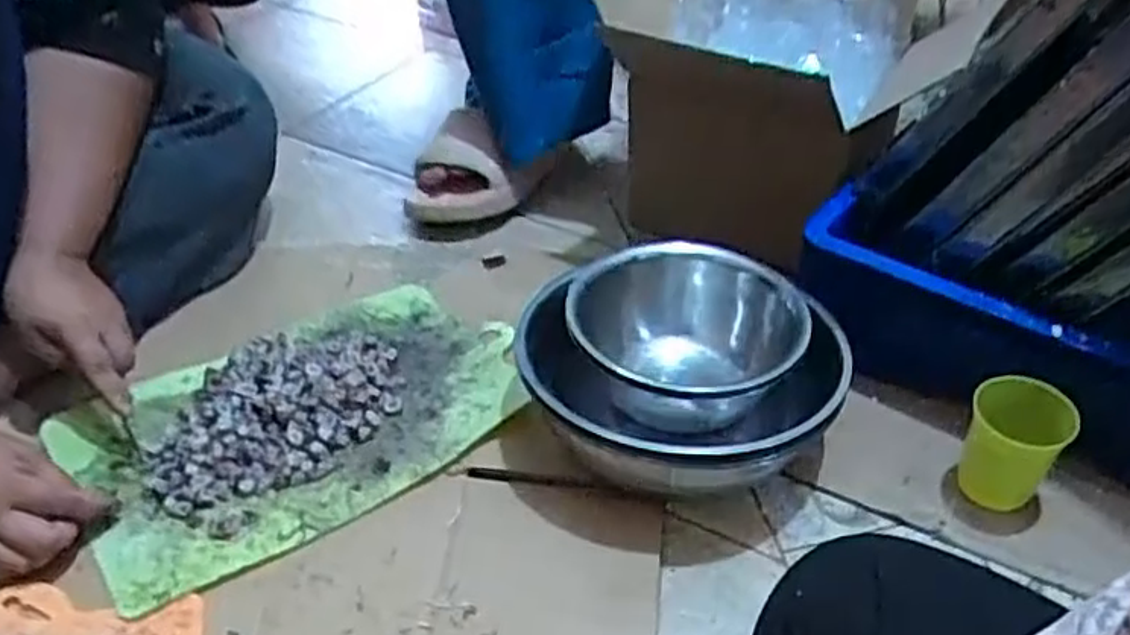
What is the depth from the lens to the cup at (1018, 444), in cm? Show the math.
Opposite edges: (1012, 374), (1012, 512)
Physical span across the view ≈ 11.0 cm
Span in pixels = 512 - 374 = 138 px
Focal length ≈ 920 px
Distance from the camera = focal length × physical span / span in pixels = 920 × 11.0 / 138 = 73.3 cm
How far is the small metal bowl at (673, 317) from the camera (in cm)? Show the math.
Opposite edges: (567, 297), (810, 336)
Physical span across the view ≈ 21.0 cm
Span in pixels = √((810 - 567)² + (336 - 297)²) = 246 px
Distance from the camera = focal length × physical span / span in pixels = 920 × 21.0 / 246 = 78.5 cm
